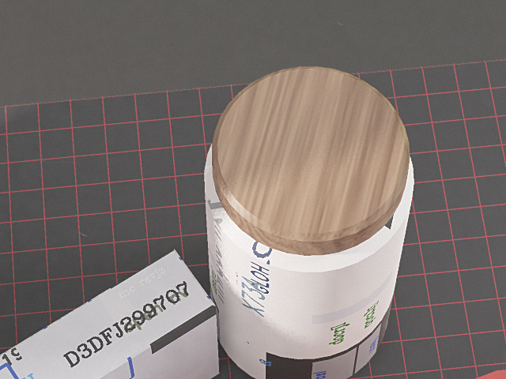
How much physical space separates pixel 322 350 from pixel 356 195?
9.6cm

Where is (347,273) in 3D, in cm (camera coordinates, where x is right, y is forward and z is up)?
(3.2, 55.7, -2.8)

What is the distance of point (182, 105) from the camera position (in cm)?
71.8

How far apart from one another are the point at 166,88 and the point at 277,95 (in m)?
0.93

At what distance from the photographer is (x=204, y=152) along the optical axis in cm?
70.8

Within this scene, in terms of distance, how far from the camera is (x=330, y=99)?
0.56 metres

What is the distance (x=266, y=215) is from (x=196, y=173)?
16.9cm

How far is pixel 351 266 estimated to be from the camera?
55.3 cm

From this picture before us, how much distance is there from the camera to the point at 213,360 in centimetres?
64.5

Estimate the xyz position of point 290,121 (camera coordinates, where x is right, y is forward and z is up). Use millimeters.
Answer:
(13, 553, 23)

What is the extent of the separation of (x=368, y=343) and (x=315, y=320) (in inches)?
2.10

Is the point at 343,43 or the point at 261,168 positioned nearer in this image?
the point at 261,168

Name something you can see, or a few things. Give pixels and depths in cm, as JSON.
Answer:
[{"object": "jar", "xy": [306, 223], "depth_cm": 53.6}]

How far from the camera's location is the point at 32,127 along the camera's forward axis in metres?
0.71

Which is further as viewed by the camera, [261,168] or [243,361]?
[243,361]

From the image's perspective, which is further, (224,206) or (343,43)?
(343,43)

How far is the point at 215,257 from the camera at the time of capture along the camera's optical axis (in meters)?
0.59

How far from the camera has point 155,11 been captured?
1.51 m
